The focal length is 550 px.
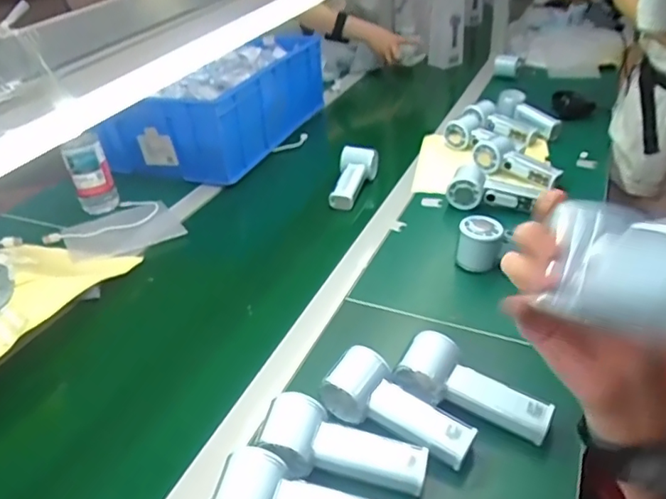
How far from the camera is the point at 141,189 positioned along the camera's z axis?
1110 mm

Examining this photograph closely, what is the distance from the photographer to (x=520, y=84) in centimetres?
153.3

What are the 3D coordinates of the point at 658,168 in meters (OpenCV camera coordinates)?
(0.571, -0.141, 0.971)

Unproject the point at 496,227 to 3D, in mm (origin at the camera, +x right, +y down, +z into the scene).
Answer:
(222, -30, 751)

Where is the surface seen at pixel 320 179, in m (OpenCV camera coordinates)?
(-0.030, -0.164, 1.295)

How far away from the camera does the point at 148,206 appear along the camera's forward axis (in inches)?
39.30

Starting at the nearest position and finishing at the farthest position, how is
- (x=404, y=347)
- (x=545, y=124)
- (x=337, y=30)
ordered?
(x=404, y=347) < (x=545, y=124) < (x=337, y=30)

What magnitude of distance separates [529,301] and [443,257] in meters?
0.665

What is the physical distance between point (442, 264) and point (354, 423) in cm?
45.9

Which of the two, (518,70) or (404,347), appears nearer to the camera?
(404,347)

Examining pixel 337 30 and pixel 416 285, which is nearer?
pixel 416 285

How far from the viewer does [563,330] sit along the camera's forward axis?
305mm

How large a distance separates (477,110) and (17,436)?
3.280ft

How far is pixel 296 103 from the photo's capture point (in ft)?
4.179

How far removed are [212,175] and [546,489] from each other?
77.5cm

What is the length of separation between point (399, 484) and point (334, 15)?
141.6cm

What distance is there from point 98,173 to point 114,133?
0.135m

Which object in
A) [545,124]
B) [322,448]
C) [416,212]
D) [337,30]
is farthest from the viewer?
[337,30]

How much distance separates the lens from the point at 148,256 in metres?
0.870

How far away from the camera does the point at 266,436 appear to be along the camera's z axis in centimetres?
51.6

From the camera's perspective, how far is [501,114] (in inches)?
44.99

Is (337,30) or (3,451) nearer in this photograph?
(3,451)

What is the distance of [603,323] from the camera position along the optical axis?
0.965 ft
